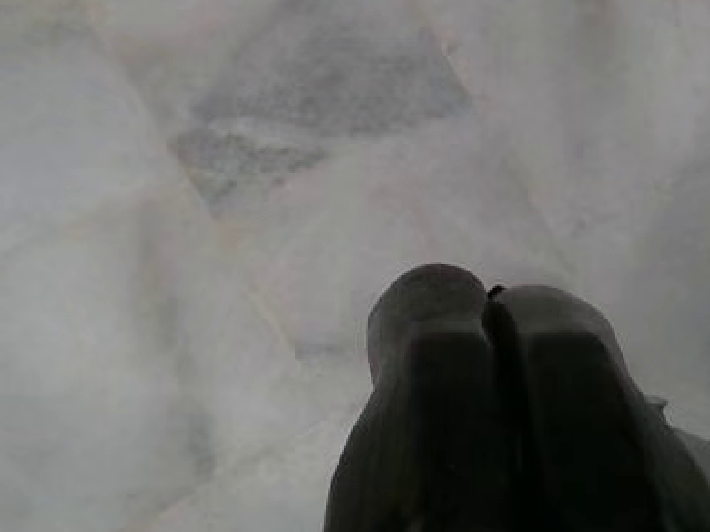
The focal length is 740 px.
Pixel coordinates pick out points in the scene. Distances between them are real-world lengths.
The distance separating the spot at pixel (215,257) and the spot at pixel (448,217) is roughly 21 centimeters.
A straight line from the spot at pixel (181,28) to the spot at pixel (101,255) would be 22 centimeters long.
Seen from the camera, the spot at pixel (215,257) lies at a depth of 69 centimeters.
